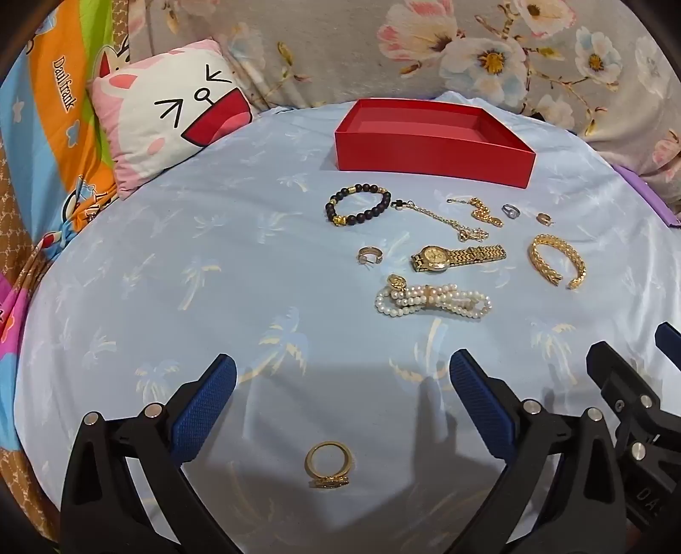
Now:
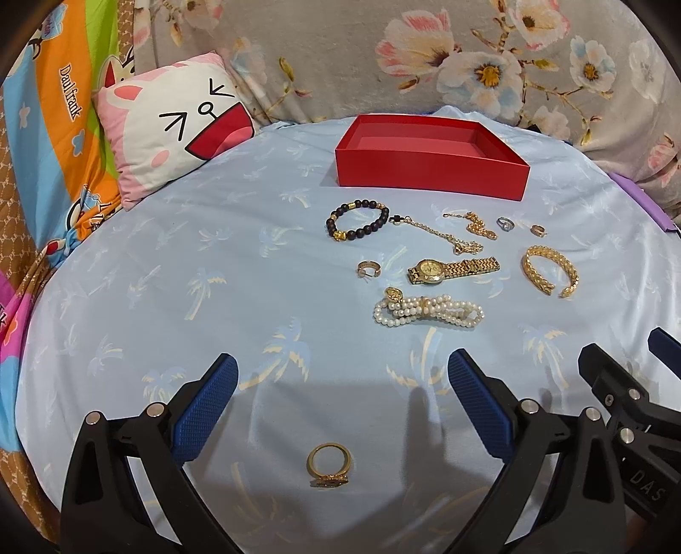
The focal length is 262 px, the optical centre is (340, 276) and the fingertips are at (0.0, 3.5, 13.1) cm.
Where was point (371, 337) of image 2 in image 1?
[373, 327]
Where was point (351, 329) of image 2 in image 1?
[351, 319]
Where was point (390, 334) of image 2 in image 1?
[393, 324]
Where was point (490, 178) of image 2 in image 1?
[495, 164]
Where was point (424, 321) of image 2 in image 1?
[428, 312]
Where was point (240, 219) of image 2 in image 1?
[236, 205]
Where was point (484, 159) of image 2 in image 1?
[488, 144]
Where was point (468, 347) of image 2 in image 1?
[471, 346]
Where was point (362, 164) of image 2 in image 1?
[362, 148]
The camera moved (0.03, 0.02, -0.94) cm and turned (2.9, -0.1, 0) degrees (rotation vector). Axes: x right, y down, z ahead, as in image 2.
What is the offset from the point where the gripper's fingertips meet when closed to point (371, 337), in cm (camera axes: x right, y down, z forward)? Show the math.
Match in image 1: (373, 327)
Lens distortion: small
With the camera's turn undone = (373, 327) rotated by (-2.9, 0.1, 0) degrees = (374, 341)
Shift in y = 341 - 337 = 4 px, too small to triangulate
Depth by eye ~ 15.6 cm
Right of the camera = (x - centre x) * depth / focal length = (371 - 340) * 15.6 / 262 = 1.8 cm
Down from the camera = (y - centre y) * depth / focal length = (337 - 276) * 15.6 / 262 = 3.6 cm
Offset = (right, down, depth) - fingertips = (1.8, 3.6, 15.6) - (0.0, 3.5, 13.1) = (1.8, 0.1, 2.5) cm
Between the fingers? no
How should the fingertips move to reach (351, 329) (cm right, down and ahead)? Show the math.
Match in image 1: (351, 319)
Lens distortion: small
With the camera's turn undone = (351, 319) rotated by (-2.9, 0.1, 0) degrees = (352, 333)
Shift in y = 333 - 329 = 4 px, too small to triangulate
Depth by eye ~ 16.1 cm
Right of the camera = (x - centre x) * depth / focal length = (351 - 340) * 16.1 / 262 = 0.7 cm
Down from the camera = (y - centre y) * depth / focal length = (329 - 276) * 16.1 / 262 = 3.3 cm
Offset = (right, down, depth) - fingertips = (0.7, 3.3, 16.1) - (0.0, 3.5, 13.1) = (0.7, -0.2, 3.0) cm
Between the fingers? no
